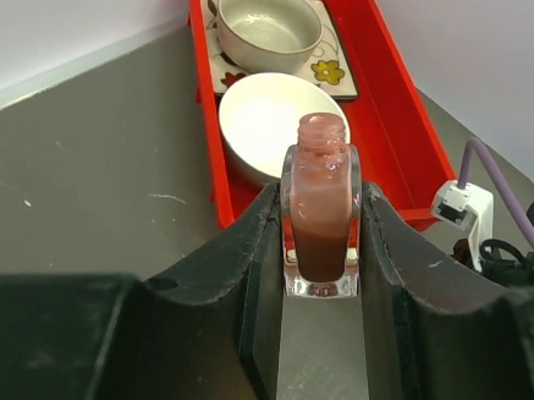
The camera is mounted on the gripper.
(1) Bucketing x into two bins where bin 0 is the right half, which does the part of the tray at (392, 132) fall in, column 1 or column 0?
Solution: Column 0
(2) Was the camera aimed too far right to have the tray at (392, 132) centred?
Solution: No
